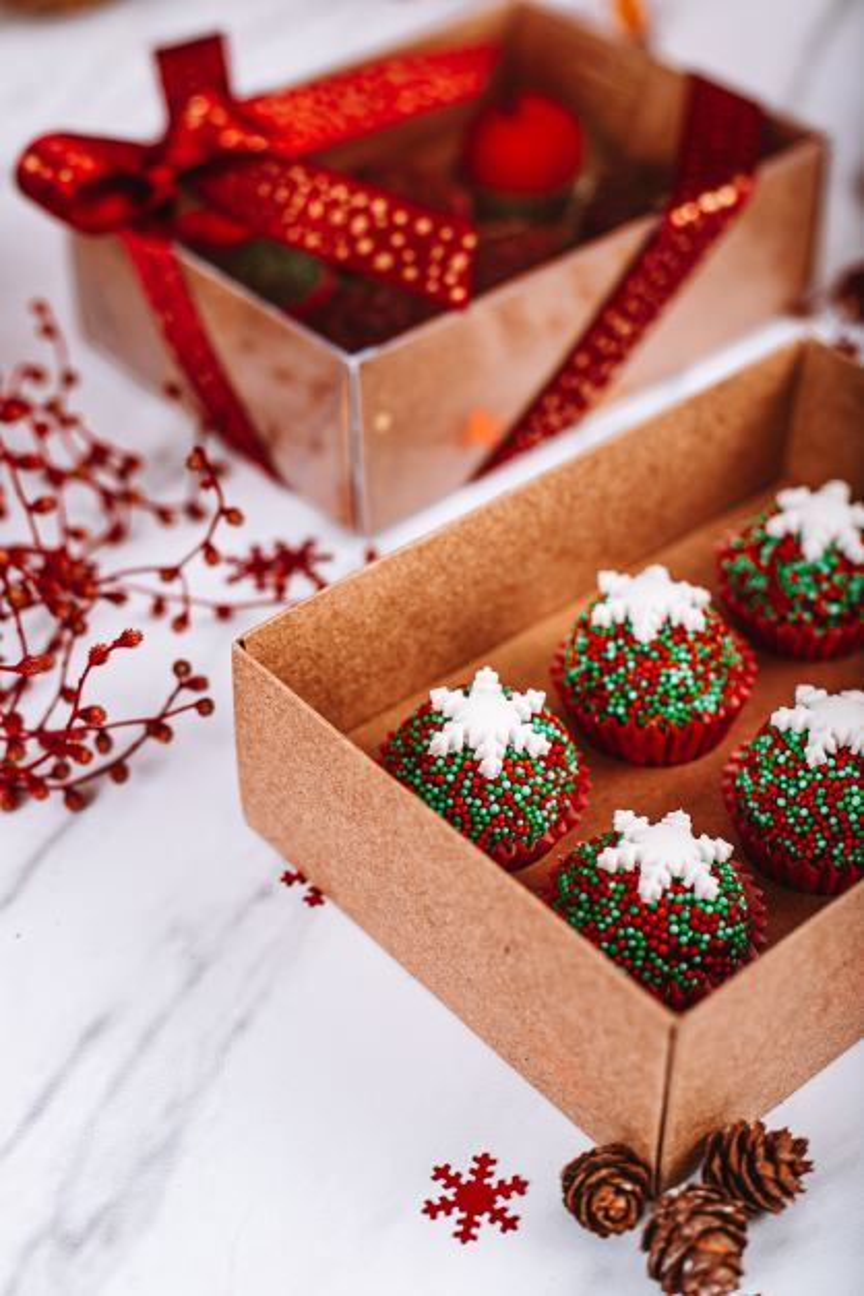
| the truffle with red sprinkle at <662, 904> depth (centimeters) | 49.8 |
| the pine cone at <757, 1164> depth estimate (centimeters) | 47.7 |
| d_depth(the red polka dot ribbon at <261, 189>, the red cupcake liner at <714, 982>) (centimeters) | 15.1 |
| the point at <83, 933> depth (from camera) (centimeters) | 53.9 |
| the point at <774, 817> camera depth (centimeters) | 52.5 |
